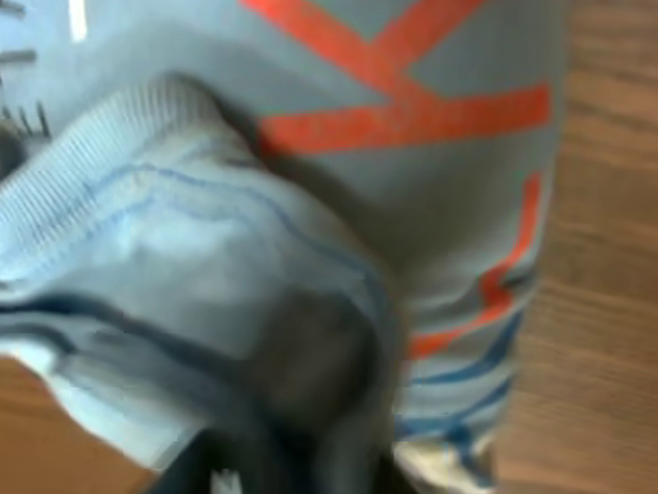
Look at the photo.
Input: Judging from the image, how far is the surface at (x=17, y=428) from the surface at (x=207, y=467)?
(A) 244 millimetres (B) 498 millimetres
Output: A
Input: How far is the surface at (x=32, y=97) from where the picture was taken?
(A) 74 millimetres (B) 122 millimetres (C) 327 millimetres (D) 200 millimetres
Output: B
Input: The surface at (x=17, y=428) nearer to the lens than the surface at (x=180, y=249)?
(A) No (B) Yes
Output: A
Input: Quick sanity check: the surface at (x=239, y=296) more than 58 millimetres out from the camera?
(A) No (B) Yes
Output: B
